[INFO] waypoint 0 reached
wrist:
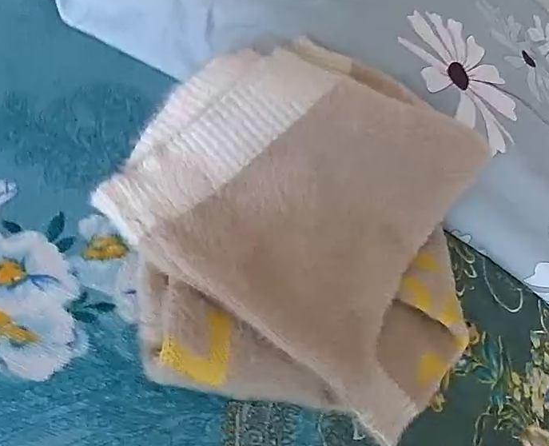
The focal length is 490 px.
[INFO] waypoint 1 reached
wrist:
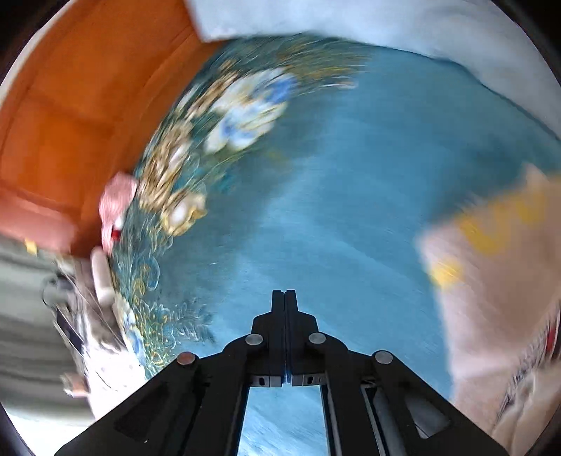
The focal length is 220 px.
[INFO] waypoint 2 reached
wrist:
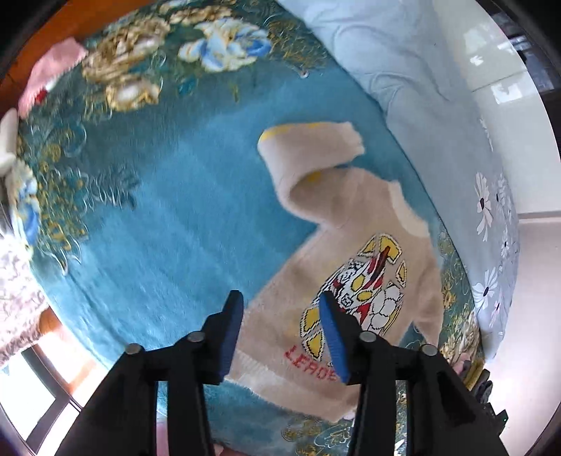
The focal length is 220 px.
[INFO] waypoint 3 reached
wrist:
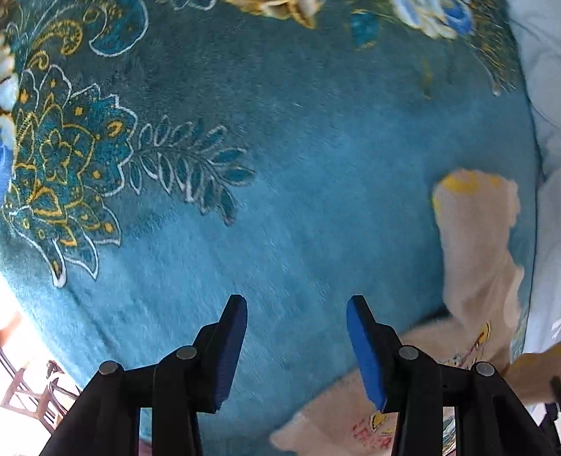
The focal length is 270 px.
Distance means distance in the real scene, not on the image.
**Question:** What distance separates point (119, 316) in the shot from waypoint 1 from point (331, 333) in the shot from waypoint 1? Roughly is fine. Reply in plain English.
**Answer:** Somewhere around 0.48 metres.

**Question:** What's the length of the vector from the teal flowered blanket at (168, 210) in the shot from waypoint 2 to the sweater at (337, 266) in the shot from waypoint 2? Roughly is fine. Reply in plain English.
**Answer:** It comes to 0.25 metres.

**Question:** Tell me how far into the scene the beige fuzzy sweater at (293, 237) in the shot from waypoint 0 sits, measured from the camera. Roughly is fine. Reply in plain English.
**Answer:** That's 0.37 metres.

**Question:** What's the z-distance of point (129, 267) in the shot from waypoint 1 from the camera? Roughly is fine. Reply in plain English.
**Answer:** Maybe 0.39 metres.

